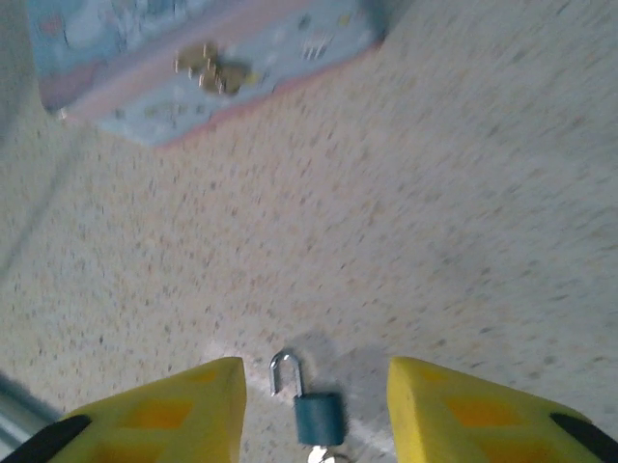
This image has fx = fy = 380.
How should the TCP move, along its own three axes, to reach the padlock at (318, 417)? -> 0.2cm right, 9.7cm down and 6.4cm forward
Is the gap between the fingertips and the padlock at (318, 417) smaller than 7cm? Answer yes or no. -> No
